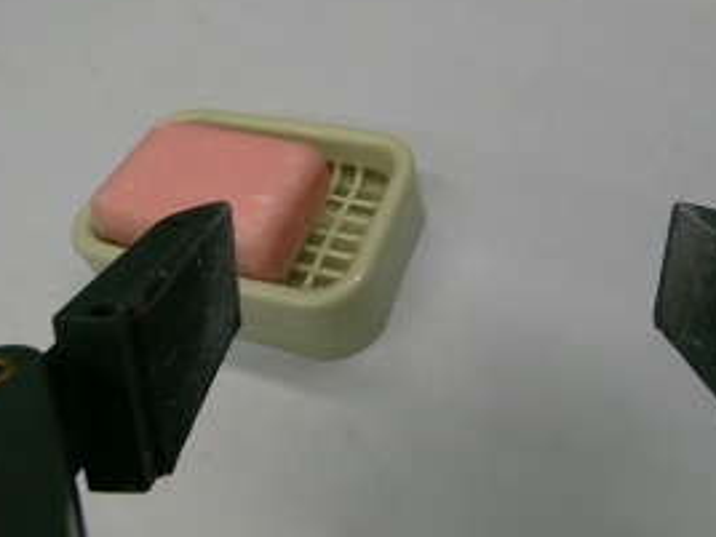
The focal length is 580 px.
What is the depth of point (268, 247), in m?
0.194
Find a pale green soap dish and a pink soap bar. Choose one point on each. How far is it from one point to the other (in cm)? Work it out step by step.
Pale green soap dish: at (316, 316), depth ≈ 18.8 cm
Pink soap bar: at (199, 164), depth ≈ 21.4 cm
Offset in the image plane ≈ 7.0 cm
Depth offset = 21.4 − 18.8 = 2.6 cm
Total distance = √(offset in the image plane² + depth offset²) = √(7.0² + 2.6²) = 7.5 cm
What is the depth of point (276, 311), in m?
0.191
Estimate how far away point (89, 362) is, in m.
0.064
